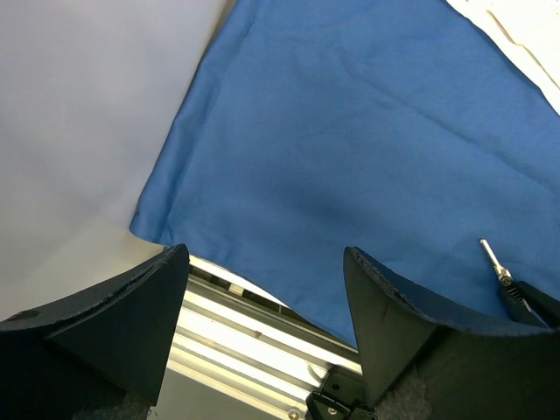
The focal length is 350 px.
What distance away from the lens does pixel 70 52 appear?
14.5cm

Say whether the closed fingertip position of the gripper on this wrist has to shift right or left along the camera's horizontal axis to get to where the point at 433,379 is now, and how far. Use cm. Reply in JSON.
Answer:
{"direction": "right", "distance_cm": 3.4}

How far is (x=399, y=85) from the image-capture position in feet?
0.80

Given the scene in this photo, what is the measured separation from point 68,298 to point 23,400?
0.03m

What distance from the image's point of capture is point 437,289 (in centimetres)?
27.1

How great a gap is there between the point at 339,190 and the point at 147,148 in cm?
14.2

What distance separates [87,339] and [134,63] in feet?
0.53

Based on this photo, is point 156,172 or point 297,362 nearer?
point 156,172

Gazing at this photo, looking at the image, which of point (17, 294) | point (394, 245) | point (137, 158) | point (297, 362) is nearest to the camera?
point (17, 294)

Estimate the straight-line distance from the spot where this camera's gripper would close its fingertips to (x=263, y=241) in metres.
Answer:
0.14

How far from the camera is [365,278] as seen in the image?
115 mm

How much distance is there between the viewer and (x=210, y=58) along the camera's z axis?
0.805 ft

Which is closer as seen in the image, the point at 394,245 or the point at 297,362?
the point at 394,245

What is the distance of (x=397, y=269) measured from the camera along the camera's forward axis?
0.27 meters

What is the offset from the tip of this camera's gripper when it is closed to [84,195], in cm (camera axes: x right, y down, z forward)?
(-10.3, -2.7, 4.1)

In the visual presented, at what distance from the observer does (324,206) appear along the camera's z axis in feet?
0.89

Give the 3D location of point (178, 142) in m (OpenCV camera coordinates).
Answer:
(-0.071, -0.051, 0.244)

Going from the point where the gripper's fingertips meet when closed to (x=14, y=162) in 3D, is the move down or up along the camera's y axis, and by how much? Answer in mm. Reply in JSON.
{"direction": "up", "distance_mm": 39}

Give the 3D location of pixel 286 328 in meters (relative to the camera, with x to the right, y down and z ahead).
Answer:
(0.007, 0.103, 0.308)

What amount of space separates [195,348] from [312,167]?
0.20m

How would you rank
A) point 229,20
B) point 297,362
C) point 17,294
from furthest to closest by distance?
point 297,362, point 229,20, point 17,294

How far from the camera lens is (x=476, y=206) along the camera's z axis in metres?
0.25

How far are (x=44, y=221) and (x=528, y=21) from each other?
31.0 centimetres

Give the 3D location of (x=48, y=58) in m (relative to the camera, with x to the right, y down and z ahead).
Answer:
(-0.093, -0.063, 0.137)

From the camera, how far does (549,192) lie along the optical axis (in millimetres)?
243

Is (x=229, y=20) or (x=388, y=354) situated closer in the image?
(x=388, y=354)

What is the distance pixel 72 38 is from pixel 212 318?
24.7cm
